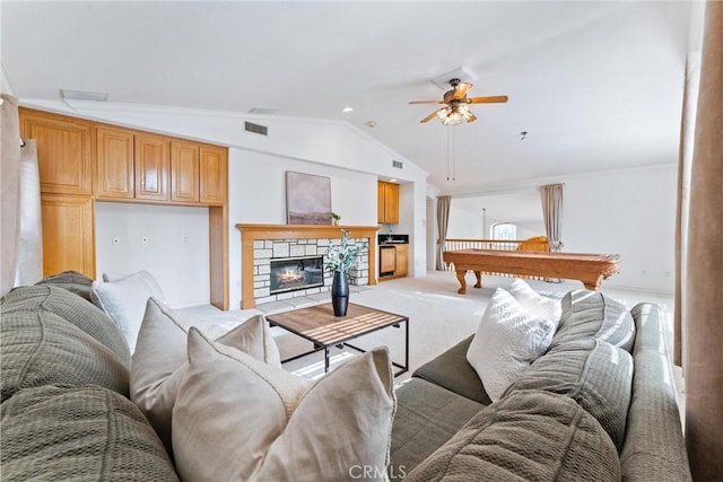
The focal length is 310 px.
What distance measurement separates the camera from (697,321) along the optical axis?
2.13 feet

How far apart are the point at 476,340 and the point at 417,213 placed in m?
5.91

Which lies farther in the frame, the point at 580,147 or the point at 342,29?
the point at 580,147

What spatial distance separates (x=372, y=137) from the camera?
6043mm

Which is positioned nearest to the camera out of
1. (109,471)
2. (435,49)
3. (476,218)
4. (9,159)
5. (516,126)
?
(109,471)

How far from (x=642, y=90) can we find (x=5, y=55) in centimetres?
616

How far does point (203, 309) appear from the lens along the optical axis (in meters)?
4.43

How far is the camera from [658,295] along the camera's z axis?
5.29 metres

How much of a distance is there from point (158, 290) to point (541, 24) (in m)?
3.94

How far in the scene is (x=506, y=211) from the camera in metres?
10.5

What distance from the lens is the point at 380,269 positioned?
22.7 ft

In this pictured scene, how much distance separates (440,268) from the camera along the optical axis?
8.59 metres

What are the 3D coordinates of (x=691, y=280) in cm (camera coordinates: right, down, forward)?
(70, 8, 65)

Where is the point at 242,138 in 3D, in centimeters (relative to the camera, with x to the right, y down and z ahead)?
(-172, -149, 445)

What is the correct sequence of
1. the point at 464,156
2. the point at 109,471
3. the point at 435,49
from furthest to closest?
1. the point at 464,156
2. the point at 435,49
3. the point at 109,471

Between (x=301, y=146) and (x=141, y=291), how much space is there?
368 cm

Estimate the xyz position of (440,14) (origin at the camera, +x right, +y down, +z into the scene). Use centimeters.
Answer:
(66, -191, 258)

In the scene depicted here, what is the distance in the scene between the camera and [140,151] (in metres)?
3.74

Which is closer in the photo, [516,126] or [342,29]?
[342,29]

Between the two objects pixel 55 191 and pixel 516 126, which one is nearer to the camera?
pixel 55 191

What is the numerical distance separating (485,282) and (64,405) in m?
6.75

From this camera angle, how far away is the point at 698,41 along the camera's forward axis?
8.65 ft

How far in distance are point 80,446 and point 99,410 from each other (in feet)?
0.33
